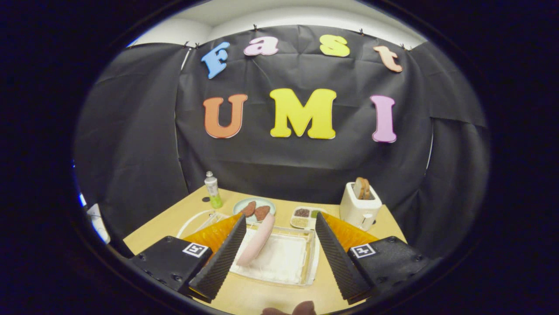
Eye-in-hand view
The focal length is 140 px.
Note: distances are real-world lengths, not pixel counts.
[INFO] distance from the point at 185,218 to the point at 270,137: 66.9 cm
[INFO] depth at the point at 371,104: 62.4 cm
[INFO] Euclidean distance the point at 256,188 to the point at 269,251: 51.4 cm
